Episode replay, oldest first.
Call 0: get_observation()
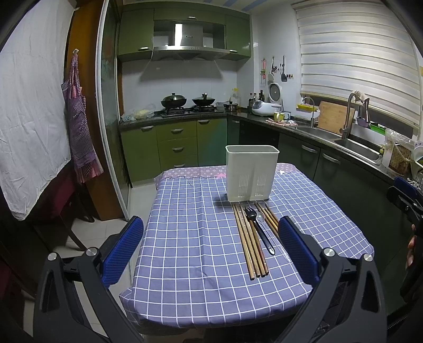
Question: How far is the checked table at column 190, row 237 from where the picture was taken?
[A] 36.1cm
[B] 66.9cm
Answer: [A] 36.1cm

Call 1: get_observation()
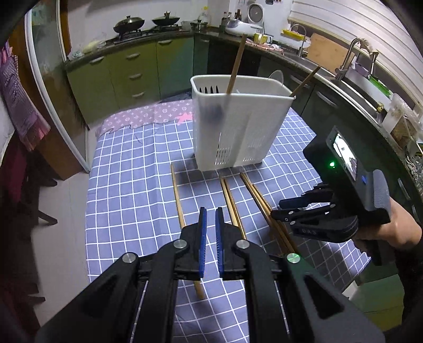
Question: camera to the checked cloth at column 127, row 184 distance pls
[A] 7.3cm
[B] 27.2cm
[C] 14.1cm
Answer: [B] 27.2cm

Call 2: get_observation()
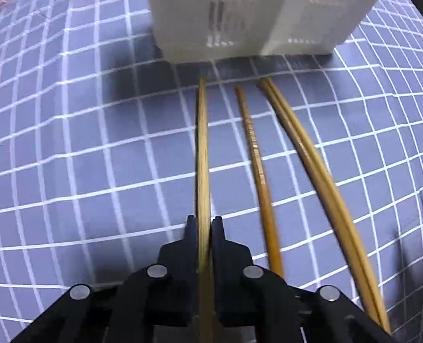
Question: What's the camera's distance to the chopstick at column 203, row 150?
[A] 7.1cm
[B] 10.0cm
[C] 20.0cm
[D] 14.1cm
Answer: [D] 14.1cm

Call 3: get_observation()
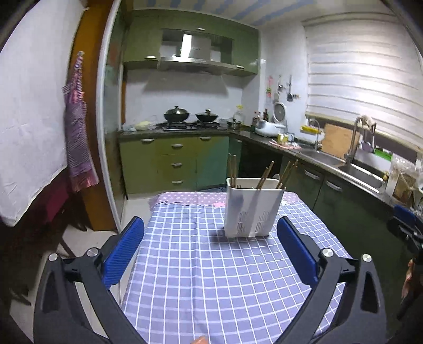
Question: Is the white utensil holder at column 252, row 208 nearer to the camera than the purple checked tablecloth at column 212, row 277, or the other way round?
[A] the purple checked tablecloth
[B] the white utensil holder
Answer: [A] the purple checked tablecloth

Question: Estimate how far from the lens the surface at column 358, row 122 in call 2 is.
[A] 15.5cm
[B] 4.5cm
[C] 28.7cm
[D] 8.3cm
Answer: [A] 15.5cm

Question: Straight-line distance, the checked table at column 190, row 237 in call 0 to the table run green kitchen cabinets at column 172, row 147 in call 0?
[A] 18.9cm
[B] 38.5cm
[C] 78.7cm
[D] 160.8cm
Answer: [D] 160.8cm

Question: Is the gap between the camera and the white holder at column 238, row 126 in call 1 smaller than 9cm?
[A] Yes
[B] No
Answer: [B] No

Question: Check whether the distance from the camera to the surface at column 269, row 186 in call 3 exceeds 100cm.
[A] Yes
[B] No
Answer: [B] No

